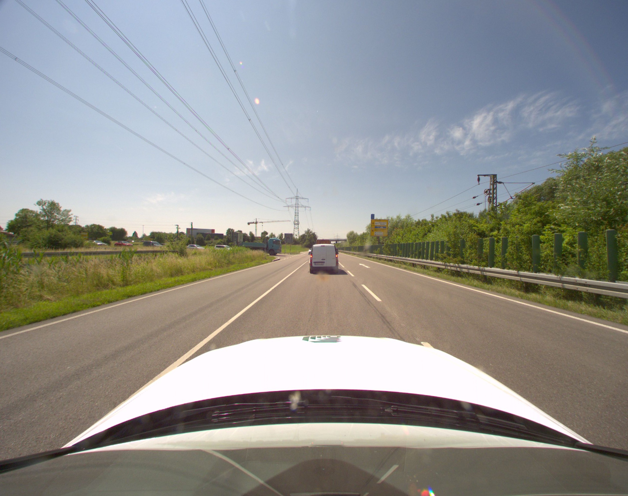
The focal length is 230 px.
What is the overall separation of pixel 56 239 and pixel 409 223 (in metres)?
60.5

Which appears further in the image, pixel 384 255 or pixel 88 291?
pixel 384 255

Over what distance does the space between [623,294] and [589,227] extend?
453 centimetres

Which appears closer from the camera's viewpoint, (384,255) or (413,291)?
(413,291)

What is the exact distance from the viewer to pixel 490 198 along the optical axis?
22707 mm

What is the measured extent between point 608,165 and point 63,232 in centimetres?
6628

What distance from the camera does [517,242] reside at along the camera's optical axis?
8177 mm

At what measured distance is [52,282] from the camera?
7.90 meters

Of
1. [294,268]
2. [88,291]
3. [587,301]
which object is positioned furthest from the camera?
[294,268]

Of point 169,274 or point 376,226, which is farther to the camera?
point 376,226

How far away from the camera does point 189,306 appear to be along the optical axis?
6.42 meters

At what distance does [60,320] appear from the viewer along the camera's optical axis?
5.24 m

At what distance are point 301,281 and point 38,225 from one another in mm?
78848

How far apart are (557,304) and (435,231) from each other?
12789 millimetres

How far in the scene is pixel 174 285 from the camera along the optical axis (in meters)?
9.89

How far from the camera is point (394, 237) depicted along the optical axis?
102 ft

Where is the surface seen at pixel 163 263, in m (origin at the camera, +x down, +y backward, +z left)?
(0.92, -13.01, 8.55)

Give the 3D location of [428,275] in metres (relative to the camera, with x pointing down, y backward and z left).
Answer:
(1.55, -12.81, -6.00)

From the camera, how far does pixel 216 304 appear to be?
6.58 m

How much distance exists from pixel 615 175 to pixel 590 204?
42.1 inches

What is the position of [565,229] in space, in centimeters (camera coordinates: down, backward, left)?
(-69, -940, -989)

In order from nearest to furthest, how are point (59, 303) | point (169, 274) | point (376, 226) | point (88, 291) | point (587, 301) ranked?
point (587, 301) < point (59, 303) < point (88, 291) < point (169, 274) < point (376, 226)

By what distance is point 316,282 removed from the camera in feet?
34.3
